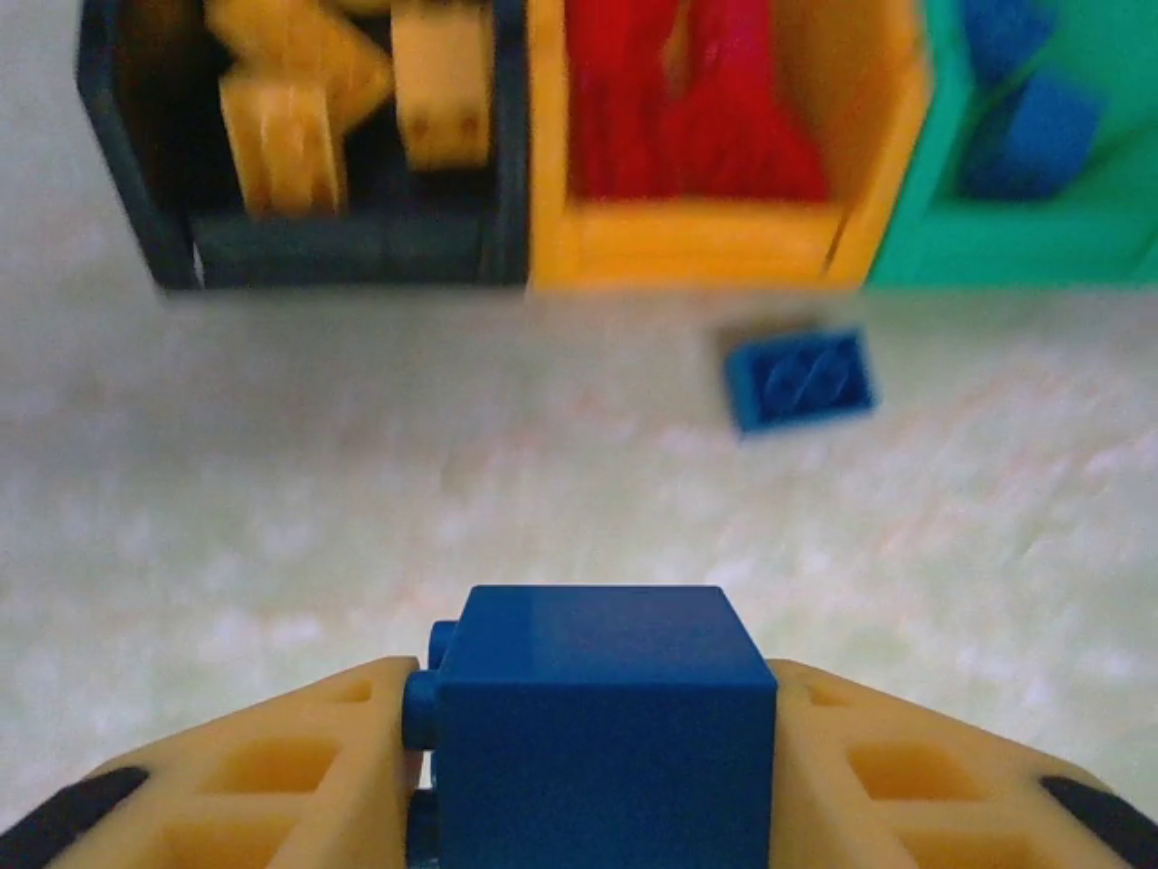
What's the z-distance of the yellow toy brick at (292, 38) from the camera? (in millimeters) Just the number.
252
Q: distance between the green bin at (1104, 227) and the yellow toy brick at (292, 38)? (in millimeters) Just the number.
300
